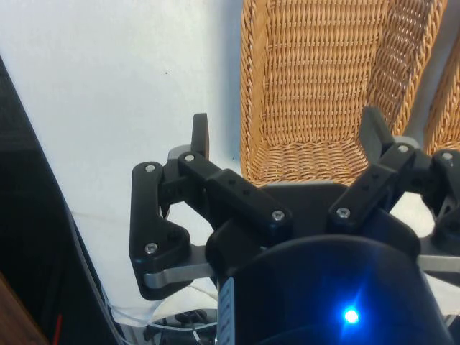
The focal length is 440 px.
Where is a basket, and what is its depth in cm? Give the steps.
Pixel: (321, 59)
Opposite edges: (241, 92), (415, 92)
Size in pixels = 415 - 241 = 174 px
Real size ≈ 19.7 cm
Depth = focal length * real size / size in pixels = 440 * 19.7 / 174 = 49.8 cm
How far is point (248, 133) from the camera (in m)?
0.530
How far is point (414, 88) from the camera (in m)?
0.493
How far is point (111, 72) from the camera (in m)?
0.527
